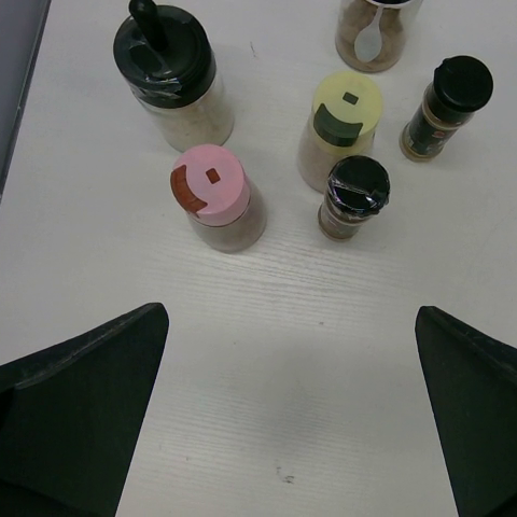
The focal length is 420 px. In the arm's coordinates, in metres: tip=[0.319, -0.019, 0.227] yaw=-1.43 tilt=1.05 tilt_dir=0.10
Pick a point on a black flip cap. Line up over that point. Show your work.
Black flip cap: pixel (162, 49)
Going straight down, the gripper lands at: (285, 325)
Offset right in the image ≈ -0.081 m
Offset up in the image ≈ 0.168 m
Image right, in the arm's axes = (cos(yaw), sin(yaw)) = (cos(-1.43), sin(-1.43)) = (0.140, -0.990)
Image up, in the arm's axes = (-sin(yaw), cos(yaw)) = (0.990, 0.140)
Move = offset right * image right + offset up * image up = -0.081 * (0.140, -0.990) + 0.168 * (0.990, 0.140) = (0.155, 0.104) m
New position = tip + move = (0.319, -0.019) + (0.155, 0.104) = (0.474, 0.085) m
Distance to move = sqrt(0.155^2 + 0.104^2) = 0.187 m
Lined up already (within 0.02 m)? 0.187 >= 0.02, so no
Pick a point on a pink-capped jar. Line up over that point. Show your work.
Pink-capped jar: pixel (221, 201)
Going straight down, the gripper lands at: (285, 325)
Offset right in the image ≈ -0.042 m
Offset up in the image ≈ 0.073 m
Image right, in the arm's axes = (cos(yaw), sin(yaw)) = (cos(-1.43), sin(-1.43)) = (0.140, -0.990)
Image up, in the arm's axes = (-sin(yaw), cos(yaw)) = (0.990, 0.140)
Move = offset right * image right + offset up * image up = -0.042 * (0.140, -0.990) + 0.073 * (0.990, 0.140) = (0.066, 0.052) m
New position = tip + move = (0.319, -0.019) + (0.066, 0.052) = (0.385, 0.033) m
Distance to move = sqrt(0.066^2 + 0.052^2) = 0.084 m
Lined up already (within 0.02 m)? 0.084 >= 0.02, so no
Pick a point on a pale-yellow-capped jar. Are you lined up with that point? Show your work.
Pale-yellow-capped jar: pixel (348, 99)
Going straight down, the gripper lands at: (285, 325)
Offset right in the image ≈ 0.037 m
Offset up in the image ≈ 0.142 m
Image right, in the arm's axes = (cos(yaw), sin(yaw)) = (cos(-1.43), sin(-1.43)) = (0.140, -0.990)
Image up, in the arm's axes = (-sin(yaw), cos(yaw)) = (0.990, 0.140)
Move = offset right * image right + offset up * image up = 0.037 * (0.140, -0.990) + 0.142 * (0.990, 0.140) = (0.146, -0.017) m
New position = tip + move = (0.319, -0.019) + (0.146, -0.017) = (0.465, -0.036) m
Distance to move = sqrt(0.146^2 + (-0.017)^2) = 0.147 m
Lined up (within 0.02 m)? 0.147 >= 0.02, so no
